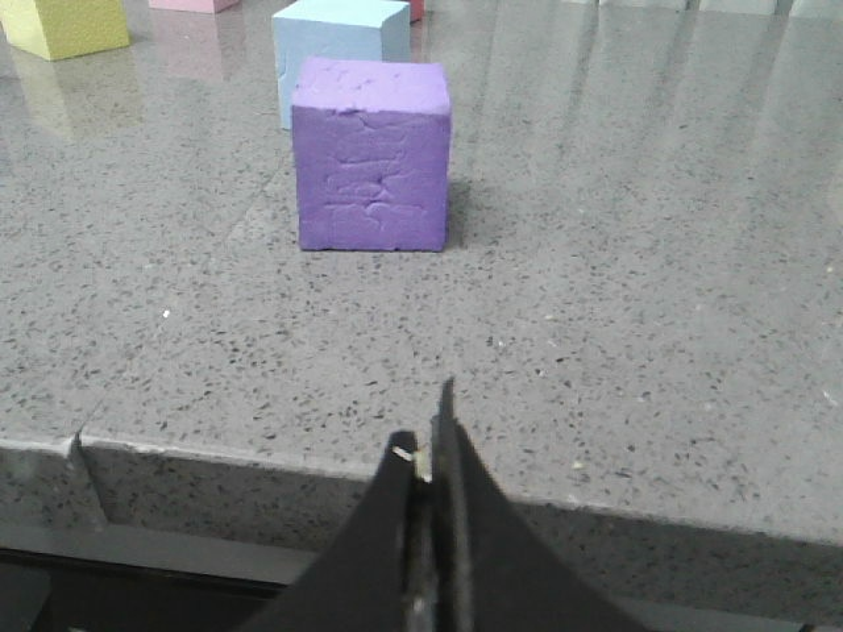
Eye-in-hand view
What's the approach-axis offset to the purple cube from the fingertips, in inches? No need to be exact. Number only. 6
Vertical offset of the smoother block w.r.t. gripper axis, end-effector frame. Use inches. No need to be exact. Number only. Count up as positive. 3
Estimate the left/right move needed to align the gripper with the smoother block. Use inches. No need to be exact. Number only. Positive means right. -2
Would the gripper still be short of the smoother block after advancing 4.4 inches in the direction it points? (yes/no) yes
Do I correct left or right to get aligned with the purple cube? left
